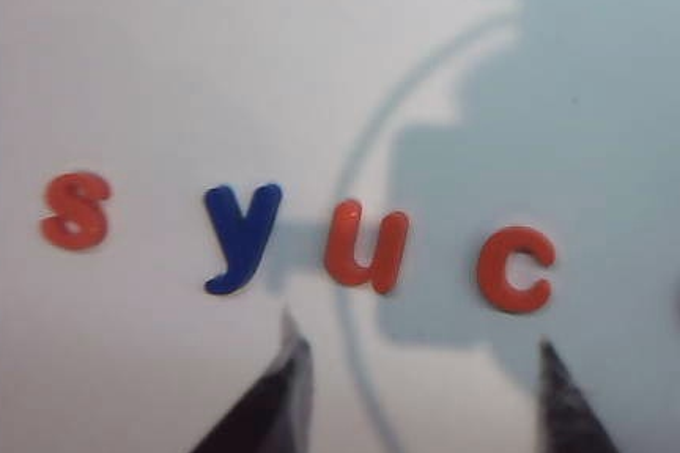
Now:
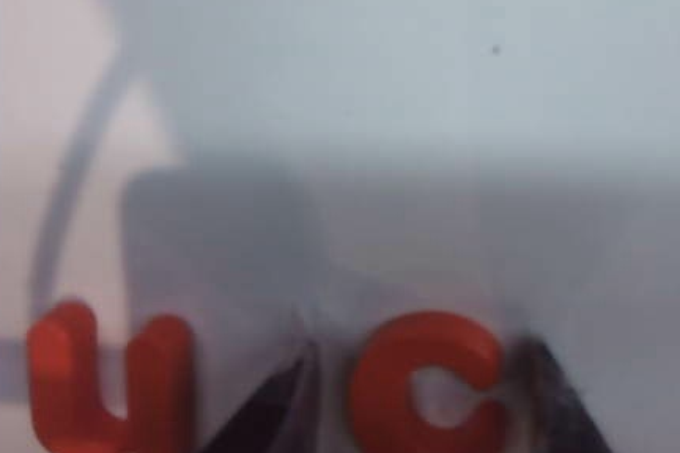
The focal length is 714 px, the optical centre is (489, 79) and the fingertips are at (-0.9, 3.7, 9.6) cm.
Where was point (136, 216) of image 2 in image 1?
[400, 152]
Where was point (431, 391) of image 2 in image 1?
[517, 267]
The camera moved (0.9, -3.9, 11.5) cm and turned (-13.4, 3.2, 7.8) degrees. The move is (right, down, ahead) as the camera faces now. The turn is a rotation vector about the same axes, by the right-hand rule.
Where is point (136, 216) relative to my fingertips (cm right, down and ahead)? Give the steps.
In image 1: (400, 152)
Lens distortion: small
With the camera's turn undone = (400, 152) rotated by (13.4, -3.2, -7.8) degrees = (358, -1)
Parallax in x = 358 - 136 = 222 px
Pixels from centre = 358 - 489 = -131 px
Depth = (focal length * move right - pixels from centre * move ahead) / parallax = (714 * 0.9 - (-131) * 11.5) / 222 = (642.6 - (-1506.5)) / 222 = 2149.1 / 222 = 9.7 cm
Right of the camera = (x - centre x) * depth / focal length = (136 - 489) * 9.7 / 714 = -4.8 cm
Down from the camera = (y - centre y) * depth / focal length = (216 - 79) * 9.7 / 714 = 1.9 cm
From the fingertips = (right, down, depth) - fingertips = (-4.8, 1.9, 9.7) - (-0.9, 3.7, 9.6) = (-3.9, -1.8, 0.1) cm
Between the fingers? maybe
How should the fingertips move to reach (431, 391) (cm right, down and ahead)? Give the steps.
In image 1: (517, 267)
Lens distortion: small
With the camera's turn undone = (517, 267) rotated by (13.4, -3.2, -7.8) degrees = (490, 94)
Parallax in y = 94 - 391 = -297 px
Pixels from centre = 94 - 79 = 15 px
Depth = (focal length * move down - pixels from centre * move ahead) / parallax = (714 * (-3.9) - 15 * 11.5) / (-297) = (-2784.6 - 172.5) / (-297) = -2957.1 / (-297) = 10.0 cm
Right of the camera = (x - centre x) * depth / focal length = (431 - 489) * 10.0 / 714 = -0.8 cm
Down from the camera = (y - centre y) * depth / focal length = (391 - 79) * 10.0 / 714 = 4.4 cm
From the fingertips = (right, down, depth) - fingertips = (-0.8, 4.4, 10.0) - (-0.9, 3.7, 9.6) = (0.1, 0.7, 0.4) cm
Between the fingers? yes
